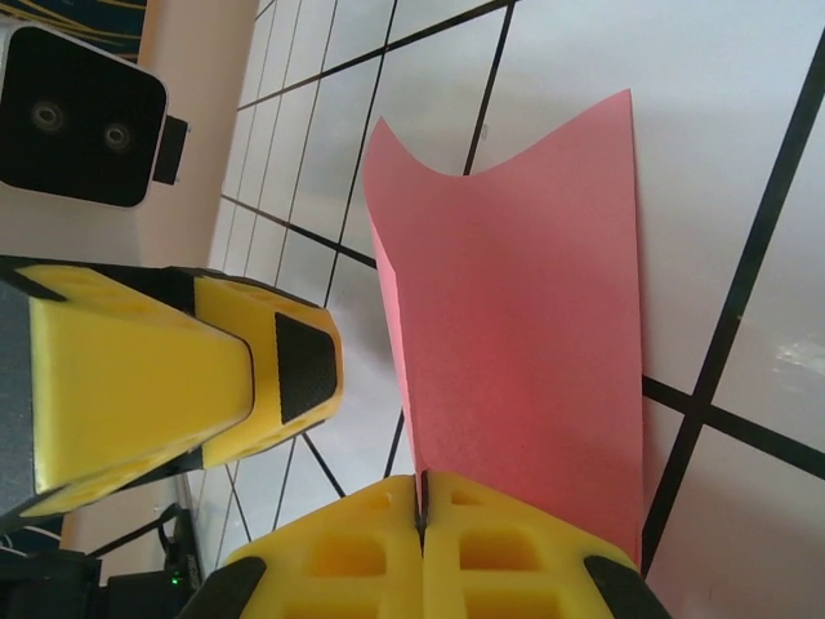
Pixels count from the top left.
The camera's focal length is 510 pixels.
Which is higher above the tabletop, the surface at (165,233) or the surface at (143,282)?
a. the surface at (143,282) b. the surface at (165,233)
a
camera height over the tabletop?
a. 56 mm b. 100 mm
b
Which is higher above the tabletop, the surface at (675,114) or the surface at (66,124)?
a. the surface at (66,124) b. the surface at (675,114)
a
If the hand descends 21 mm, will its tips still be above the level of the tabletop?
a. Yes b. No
a
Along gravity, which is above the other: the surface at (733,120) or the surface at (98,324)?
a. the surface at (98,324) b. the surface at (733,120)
a
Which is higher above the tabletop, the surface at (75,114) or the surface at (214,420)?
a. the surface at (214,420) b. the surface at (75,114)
b
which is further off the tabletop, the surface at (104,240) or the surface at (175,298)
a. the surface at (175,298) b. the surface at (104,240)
b
